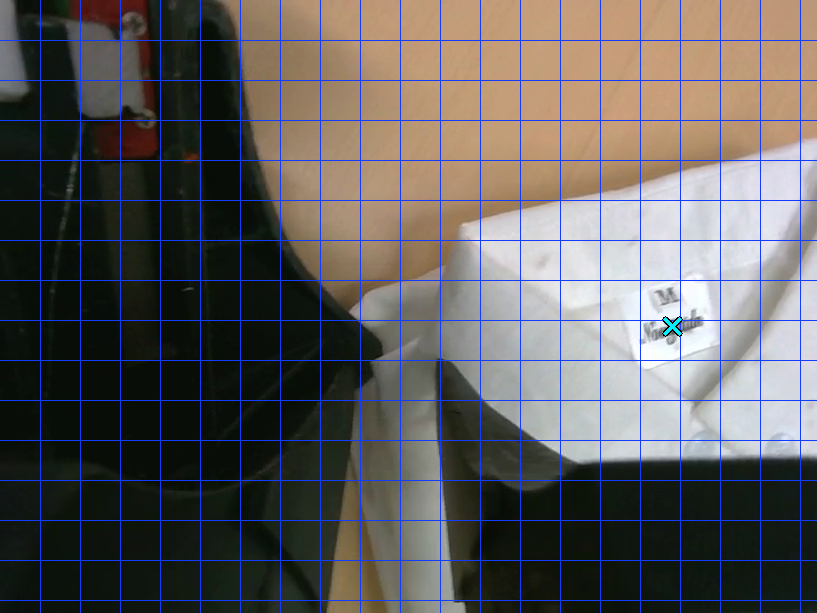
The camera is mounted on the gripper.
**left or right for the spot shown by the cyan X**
Right.

